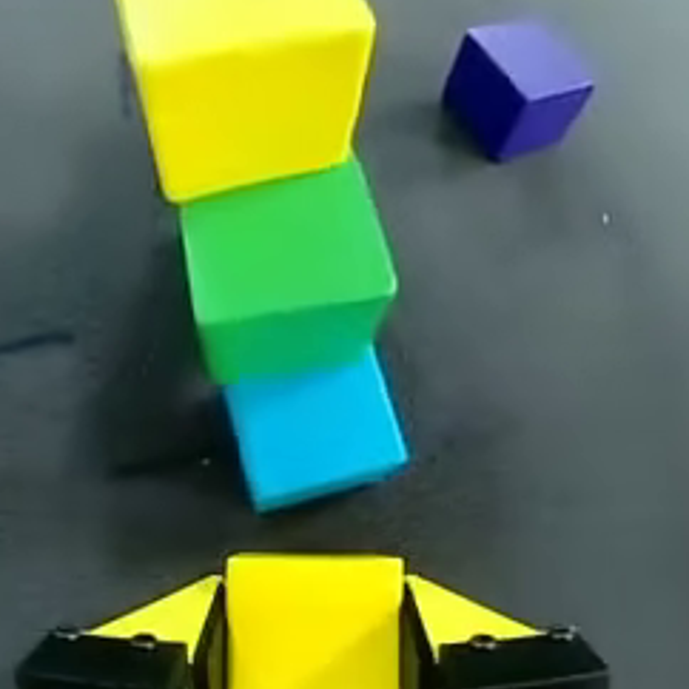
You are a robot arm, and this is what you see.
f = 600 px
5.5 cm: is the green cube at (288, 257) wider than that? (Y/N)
N
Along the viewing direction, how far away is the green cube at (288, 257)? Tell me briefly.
Around 8.9 cm.
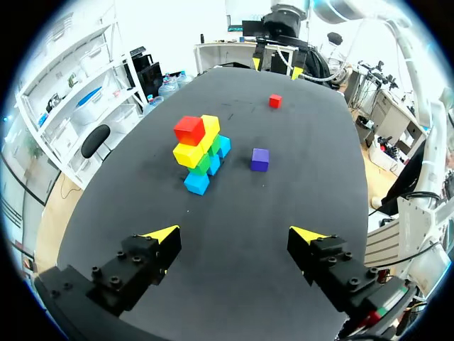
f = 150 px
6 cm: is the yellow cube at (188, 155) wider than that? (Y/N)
N
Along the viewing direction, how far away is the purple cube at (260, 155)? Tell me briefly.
Around 26.3 cm.
